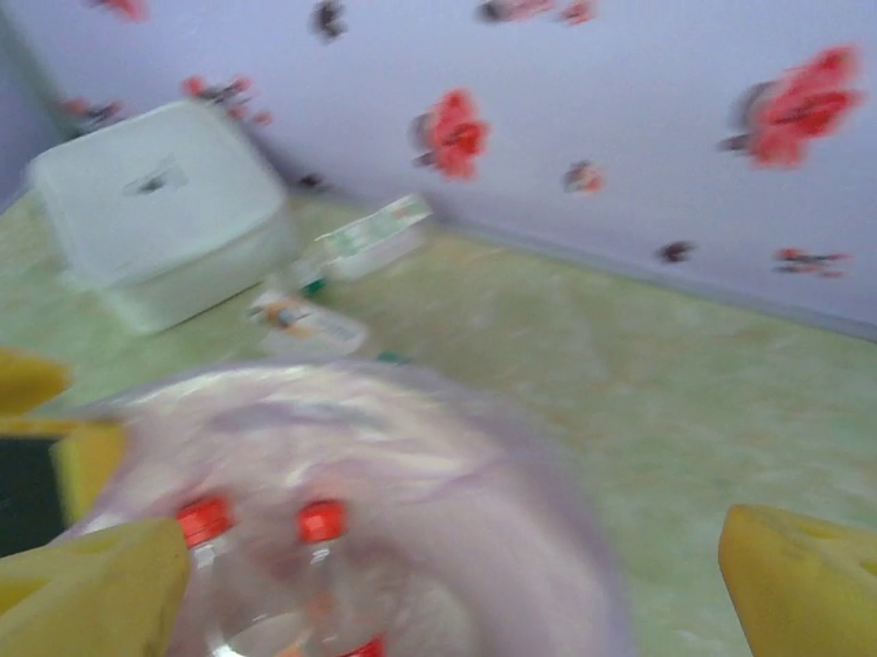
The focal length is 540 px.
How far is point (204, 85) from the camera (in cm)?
66.5
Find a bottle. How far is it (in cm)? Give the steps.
Position in the image: (339, 601)
Edges: (305, 588), (361, 576)
Size in the image = sqrt((361 - 305)^2 + (588 - 576)^2) = 57 px
Actual size: about 3.7 cm
Depth = focal length * actual size / size in the image = 540 * 3.7 / 57 = 35.1 cm
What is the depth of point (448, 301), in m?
0.62
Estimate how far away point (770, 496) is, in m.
0.50
